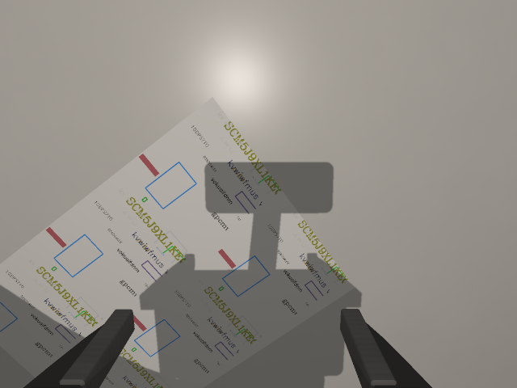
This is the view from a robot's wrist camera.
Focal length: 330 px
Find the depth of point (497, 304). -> 0.309 m
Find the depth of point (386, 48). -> 0.253 m
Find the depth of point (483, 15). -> 0.250 m
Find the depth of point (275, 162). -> 0.271 m
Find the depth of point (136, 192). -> 0.273 m
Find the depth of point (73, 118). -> 0.258 m
